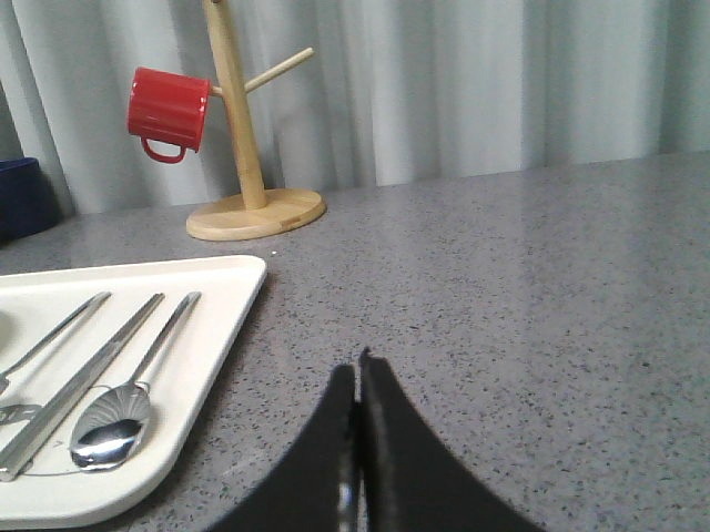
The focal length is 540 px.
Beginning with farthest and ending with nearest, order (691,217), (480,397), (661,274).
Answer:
(691,217) > (661,274) > (480,397)

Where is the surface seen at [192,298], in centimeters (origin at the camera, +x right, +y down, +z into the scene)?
(-12.0, 3.4, 41.1)

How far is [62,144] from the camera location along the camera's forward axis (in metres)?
0.670

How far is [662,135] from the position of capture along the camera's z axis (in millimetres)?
649

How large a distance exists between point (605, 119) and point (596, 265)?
1.041 ft

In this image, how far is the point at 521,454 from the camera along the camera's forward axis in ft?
0.758

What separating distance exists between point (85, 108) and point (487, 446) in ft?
2.044

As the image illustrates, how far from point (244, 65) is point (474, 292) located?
1.346ft

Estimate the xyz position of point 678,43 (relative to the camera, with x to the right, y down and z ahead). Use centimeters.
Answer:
(36.2, -23.2, 61.0)

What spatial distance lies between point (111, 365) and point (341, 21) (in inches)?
17.64

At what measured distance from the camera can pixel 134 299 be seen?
0.426 metres

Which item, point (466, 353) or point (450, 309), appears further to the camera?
point (450, 309)

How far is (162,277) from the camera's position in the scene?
0.455 m

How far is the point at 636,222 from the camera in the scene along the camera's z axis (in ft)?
1.514

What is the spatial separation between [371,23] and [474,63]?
12.5 cm

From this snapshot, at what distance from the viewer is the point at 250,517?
64 mm

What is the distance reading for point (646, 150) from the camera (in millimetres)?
645

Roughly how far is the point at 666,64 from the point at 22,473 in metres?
0.696

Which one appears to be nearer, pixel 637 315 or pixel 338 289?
pixel 637 315

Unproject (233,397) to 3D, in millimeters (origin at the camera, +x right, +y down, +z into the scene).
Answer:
(-63, 77, 294)

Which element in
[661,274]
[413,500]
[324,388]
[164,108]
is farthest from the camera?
[164,108]

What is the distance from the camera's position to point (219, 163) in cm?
67.6
